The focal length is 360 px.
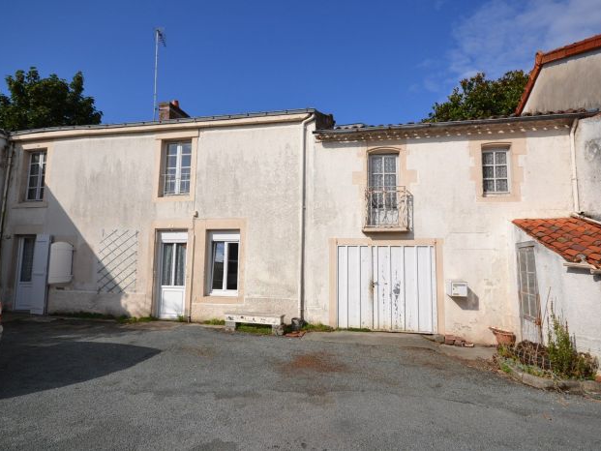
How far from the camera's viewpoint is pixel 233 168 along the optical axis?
945 cm

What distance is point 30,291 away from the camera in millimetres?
10418

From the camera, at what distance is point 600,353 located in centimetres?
487

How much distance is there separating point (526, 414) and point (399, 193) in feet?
17.1

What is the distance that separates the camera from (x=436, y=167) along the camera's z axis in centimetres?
820

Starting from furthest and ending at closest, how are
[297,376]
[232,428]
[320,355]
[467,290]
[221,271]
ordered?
[221,271] > [467,290] > [320,355] > [297,376] > [232,428]

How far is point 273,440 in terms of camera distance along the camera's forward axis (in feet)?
11.0

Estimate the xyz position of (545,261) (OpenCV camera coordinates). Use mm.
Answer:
(4104, 608, 6043)

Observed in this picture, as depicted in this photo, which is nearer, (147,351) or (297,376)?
(297,376)

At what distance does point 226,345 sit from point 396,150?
18.7 feet

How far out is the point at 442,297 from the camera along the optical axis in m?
7.85

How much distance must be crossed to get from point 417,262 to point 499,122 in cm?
350

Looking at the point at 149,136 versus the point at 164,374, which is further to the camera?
the point at 149,136

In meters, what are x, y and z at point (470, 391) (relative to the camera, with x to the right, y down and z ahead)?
(2.25, 2.19, 4.76)

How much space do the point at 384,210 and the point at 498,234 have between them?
2.46 meters

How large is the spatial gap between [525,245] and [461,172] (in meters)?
2.09

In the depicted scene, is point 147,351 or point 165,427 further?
point 147,351

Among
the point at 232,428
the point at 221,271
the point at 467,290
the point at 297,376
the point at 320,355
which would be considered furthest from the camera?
the point at 221,271

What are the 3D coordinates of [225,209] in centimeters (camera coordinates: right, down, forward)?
(-191, -41, 934)

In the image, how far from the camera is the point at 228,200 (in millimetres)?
9354

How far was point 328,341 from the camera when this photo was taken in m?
7.35

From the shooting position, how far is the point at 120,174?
10134 millimetres

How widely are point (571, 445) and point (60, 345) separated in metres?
7.83
